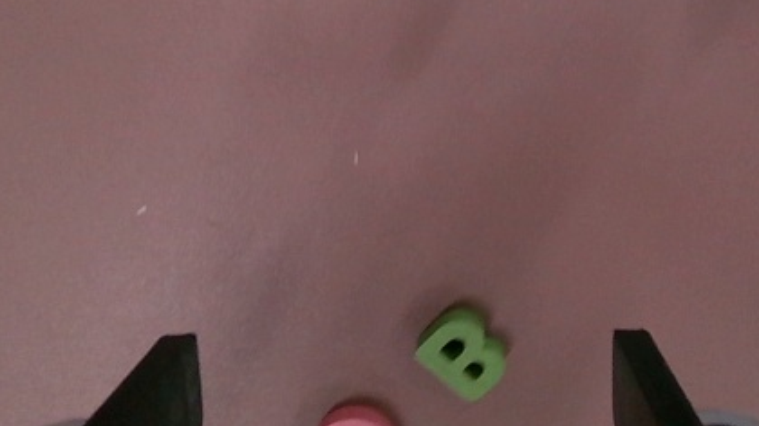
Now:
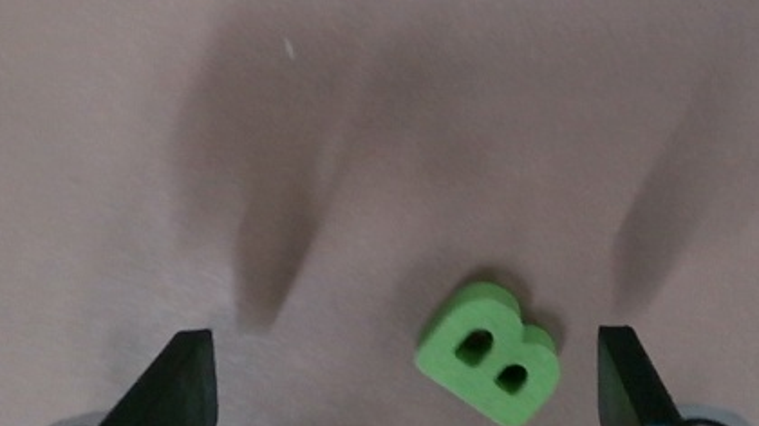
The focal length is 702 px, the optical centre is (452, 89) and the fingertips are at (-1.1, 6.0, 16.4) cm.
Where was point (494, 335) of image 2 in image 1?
[465, 342]
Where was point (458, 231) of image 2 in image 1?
[451, 276]
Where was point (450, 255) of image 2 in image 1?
[445, 290]
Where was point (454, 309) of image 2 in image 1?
[442, 325]
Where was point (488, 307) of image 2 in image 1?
[463, 325]
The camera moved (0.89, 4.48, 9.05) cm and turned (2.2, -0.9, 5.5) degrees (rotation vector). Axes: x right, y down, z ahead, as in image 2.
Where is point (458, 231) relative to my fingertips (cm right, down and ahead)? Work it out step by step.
In image 1: (451, 276)
Lens distortion: small
With the camera's turn undone = (451, 276) rotated by (-2.2, 0.9, -5.5) degrees = (481, 304)
Shift in y = 304 - 231 = 73 px
Pixels from centre = 304 - 89 = 215 px
Depth = (focal length · move down - pixels from centre · move ahead) / shift = (702 · 4.48 - 215 · 9.05) / 73 = (3144.96 - 1945.75) / 73 = 1199.21 / 73 = 16.4 cm
Right of the camera = (x - centre x) · depth / focal length = (458 - 452) · 16.4 / 702 = 0.1 cm
Down from the camera = (y - centre y) · depth / focal length = (231 - 89) · 16.4 / 702 = 3.3 cm
From the fingertips = (right, down, depth) - fingertips = (0.1, 3.3, 16.4) - (-1.1, 6.0, 16.4) = (1.2, -2.7, 0.0) cm
If I closed now, would that point be between the fingertips? no
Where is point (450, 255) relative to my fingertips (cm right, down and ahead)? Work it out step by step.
In image 1: (445, 290)
Lens distortion: small
With the camera's turn undone = (445, 290) rotated by (-2.2, 0.9, -5.5) degrees = (477, 319)
Shift in y = 319 - 255 = 64 px
Pixels from centre = 319 - 89 = 230 px
Depth = (focal length · move down - pixels from centre · move ahead) / shift = (702 · 4.48 - 230 · 9.05) / 64 = (3144.96 - 2081.5) / 64 = 1063.46 / 64 = 16.6 cm
Right of the camera = (x - centre x) · depth / focal length = (450 - 452) · 16.6 / 702 = 0.0 cm
Down from the camera = (y - centre y) · depth / focal length = (255 - 89) · 16.6 / 702 = 3.9 cm
From the fingertips = (right, down, depth) - fingertips = (0.0, 3.9, 16.6) - (-1.1, 6.0, 16.4) = (1.1, -2.1, 0.2) cm
If I closed now, would that point be between the fingertips? no
